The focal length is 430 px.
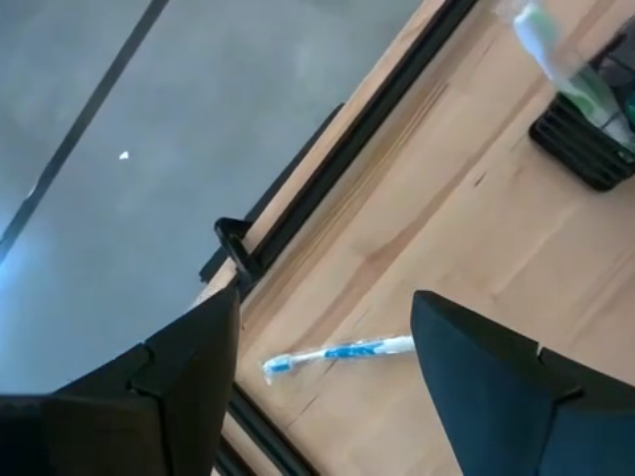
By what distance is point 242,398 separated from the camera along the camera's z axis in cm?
44.3

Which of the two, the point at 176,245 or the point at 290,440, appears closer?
the point at 290,440

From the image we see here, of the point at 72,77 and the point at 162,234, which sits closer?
the point at 162,234

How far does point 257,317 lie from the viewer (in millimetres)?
458

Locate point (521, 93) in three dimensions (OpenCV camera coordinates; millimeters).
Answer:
(182, -130, 397)

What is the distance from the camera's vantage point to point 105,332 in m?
1.611

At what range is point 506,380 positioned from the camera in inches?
2.75

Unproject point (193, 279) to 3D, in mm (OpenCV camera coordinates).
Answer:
(-444, 149, 1506)

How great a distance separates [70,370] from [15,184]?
0.904 m

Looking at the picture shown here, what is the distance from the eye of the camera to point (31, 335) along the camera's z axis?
5.704 feet

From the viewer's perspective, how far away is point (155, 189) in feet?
5.257

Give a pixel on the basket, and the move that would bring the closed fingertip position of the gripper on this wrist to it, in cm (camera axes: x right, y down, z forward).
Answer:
(599, 136), offset (20.8, -9.5, 22.3)

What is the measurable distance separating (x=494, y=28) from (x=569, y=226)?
195mm

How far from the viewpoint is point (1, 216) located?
187.2 centimetres

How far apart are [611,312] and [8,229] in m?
2.221

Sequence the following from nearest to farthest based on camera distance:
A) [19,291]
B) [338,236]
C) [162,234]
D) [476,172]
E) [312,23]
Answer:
[476,172] → [338,236] → [312,23] → [162,234] → [19,291]

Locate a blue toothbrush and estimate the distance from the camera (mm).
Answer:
[338,353], 420 mm

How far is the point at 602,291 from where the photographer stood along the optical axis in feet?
1.188

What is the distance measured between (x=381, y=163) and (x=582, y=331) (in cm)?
22.6
